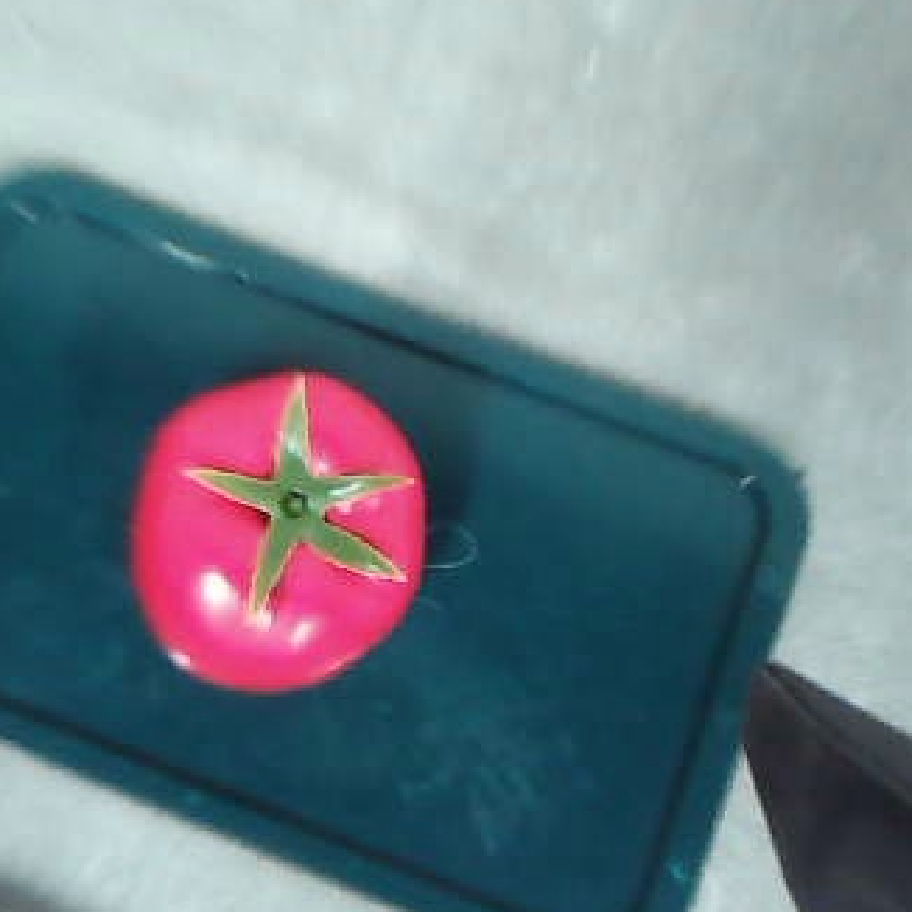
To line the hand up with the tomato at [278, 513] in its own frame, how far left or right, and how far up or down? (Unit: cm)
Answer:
left 0.1cm, down 6.2cm
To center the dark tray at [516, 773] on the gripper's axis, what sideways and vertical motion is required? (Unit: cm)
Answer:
right 6.6cm, down 15.5cm
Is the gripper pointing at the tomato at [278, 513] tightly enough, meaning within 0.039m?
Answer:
no
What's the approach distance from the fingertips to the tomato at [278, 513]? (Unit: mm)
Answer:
about 170mm
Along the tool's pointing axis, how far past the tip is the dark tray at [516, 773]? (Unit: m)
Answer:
about 0.191m
